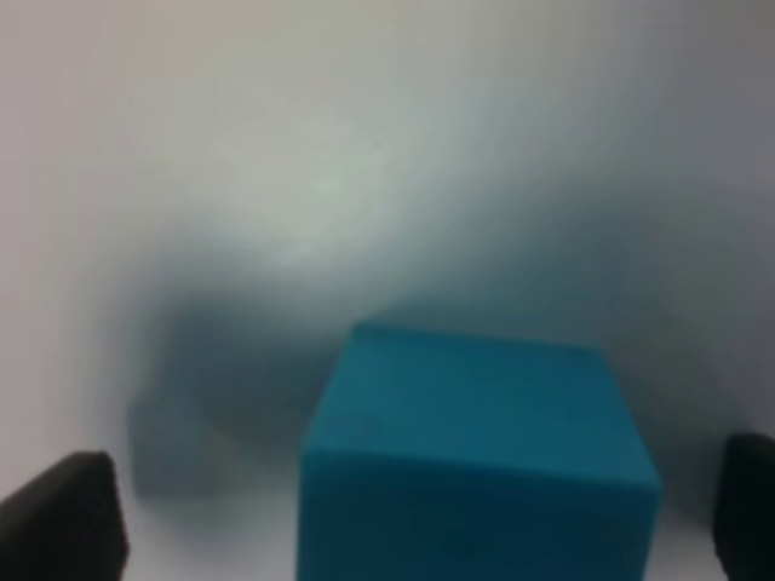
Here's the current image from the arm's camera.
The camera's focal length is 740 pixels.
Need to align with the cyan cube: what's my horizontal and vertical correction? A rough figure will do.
Right by 1 centimetre / up by 2 centimetres.

